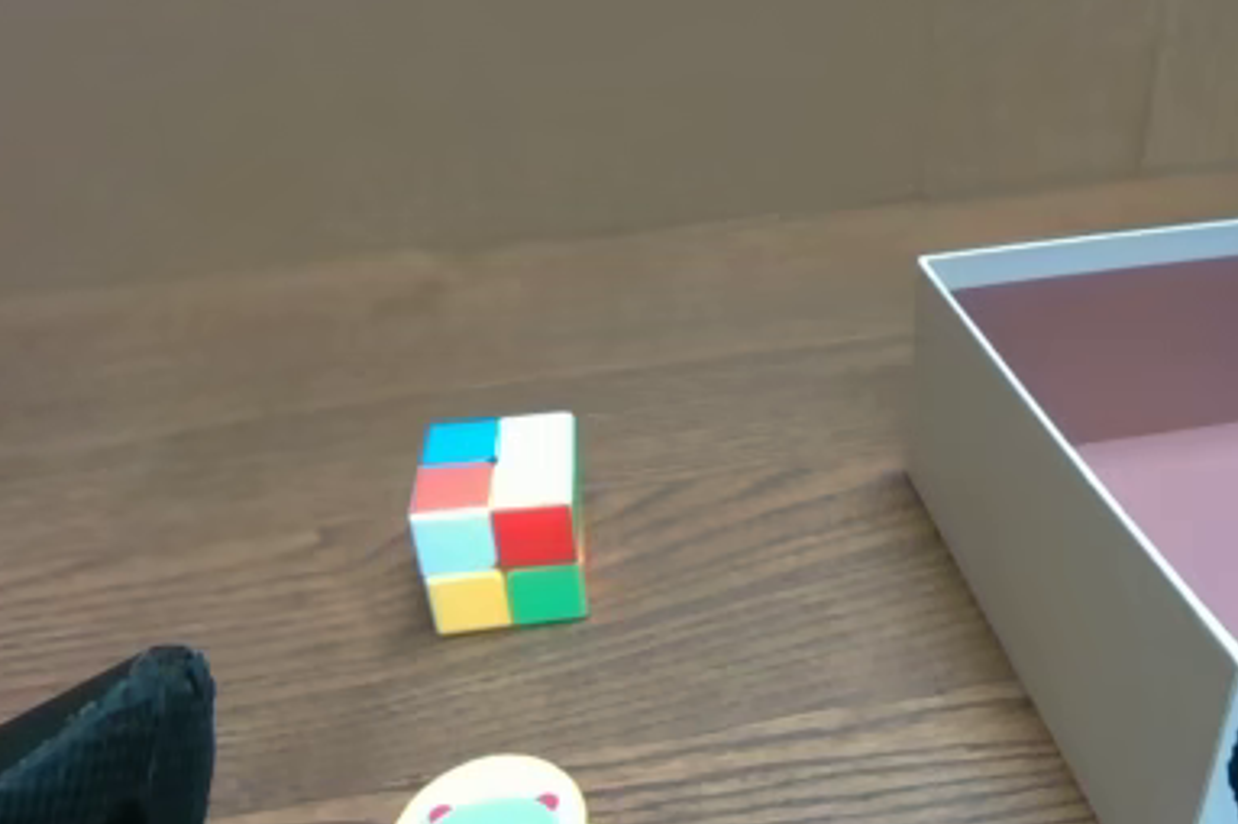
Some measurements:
Give me the width of the cube at pixel (x=492, y=489), please. Use centimetres.
Answer:
5.0
the depth at the cube at pixel (x=492, y=489)? Use centimetres.
Answer:
32.2
